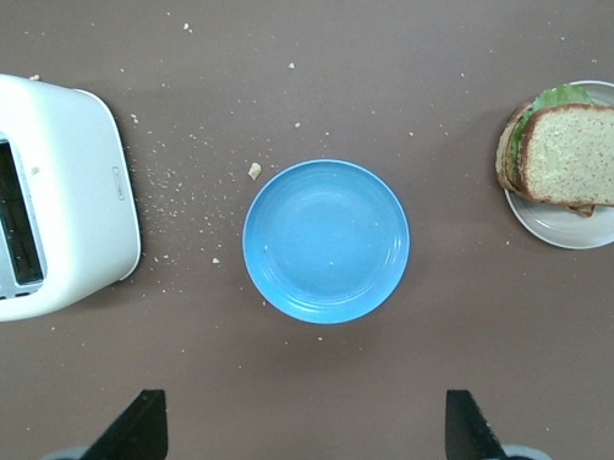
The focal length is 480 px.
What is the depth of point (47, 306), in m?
0.425
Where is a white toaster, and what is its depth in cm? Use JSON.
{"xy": [28, 197], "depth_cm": 41.0}
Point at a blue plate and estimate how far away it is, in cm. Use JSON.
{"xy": [325, 240], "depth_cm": 58.1}
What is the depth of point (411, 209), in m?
0.584
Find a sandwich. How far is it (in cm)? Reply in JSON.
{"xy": [581, 152], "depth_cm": 49.7}
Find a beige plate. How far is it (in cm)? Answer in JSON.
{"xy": [613, 230], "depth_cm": 57.7}
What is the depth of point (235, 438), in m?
0.620
